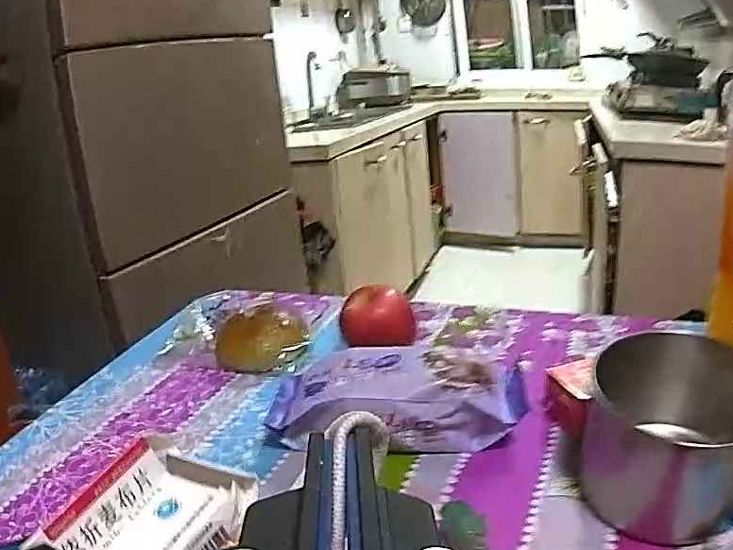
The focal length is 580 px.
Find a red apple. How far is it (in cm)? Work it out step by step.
Position in the image: (378, 315)
Edges: (338, 316), (414, 316)
Size in the image = 414 - 338 = 76 px
Real size ≈ 7.3 cm
Depth = focal length * real size / size in the image = 580 * 7.3 / 76 = 55.7 cm
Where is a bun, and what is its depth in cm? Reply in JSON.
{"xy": [262, 338], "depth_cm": 58.7}
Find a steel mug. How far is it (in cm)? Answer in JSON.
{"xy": [671, 440], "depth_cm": 28.3}
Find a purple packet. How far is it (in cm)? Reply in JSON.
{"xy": [406, 398], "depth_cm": 42.7}
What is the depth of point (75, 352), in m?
0.96
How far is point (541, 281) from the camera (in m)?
2.51
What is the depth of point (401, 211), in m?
2.33
